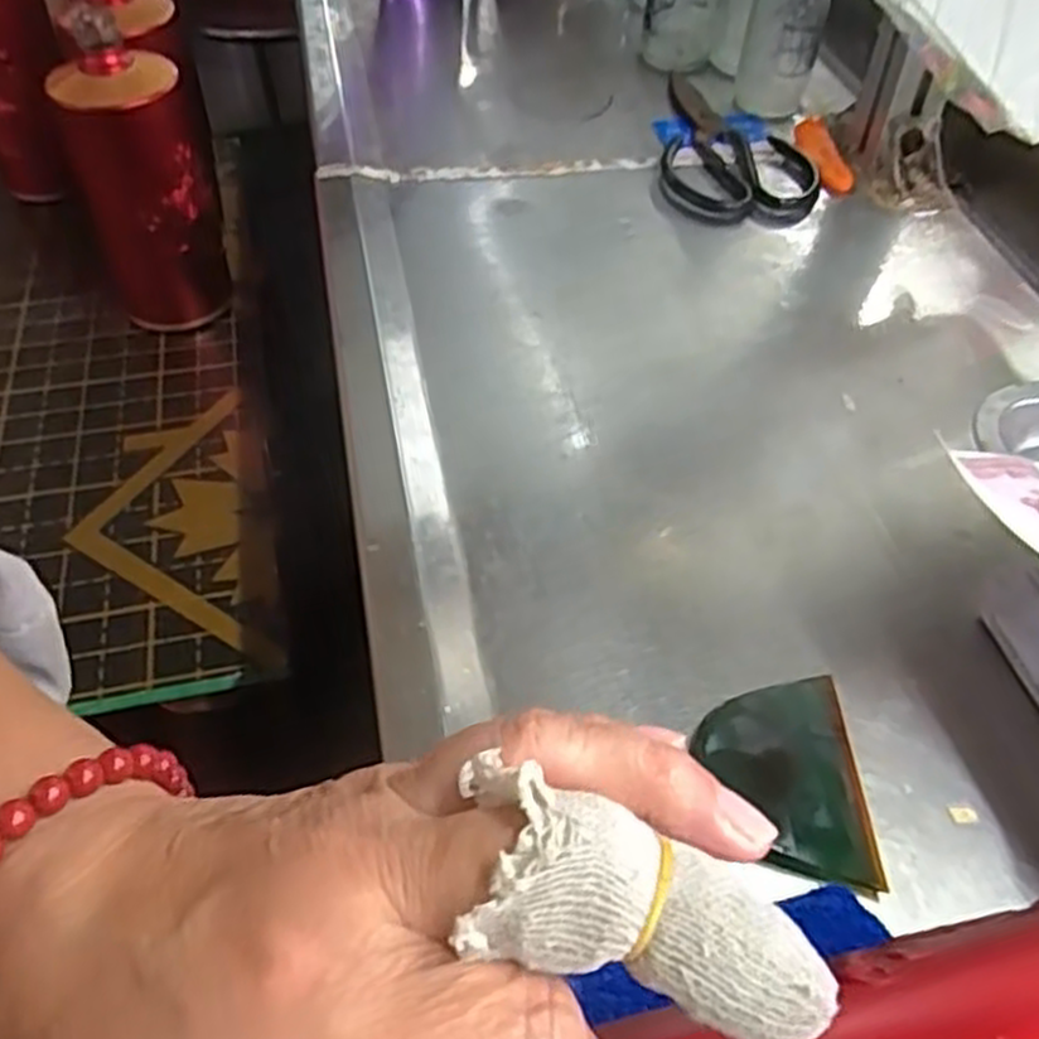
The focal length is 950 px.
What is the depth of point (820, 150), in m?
0.66
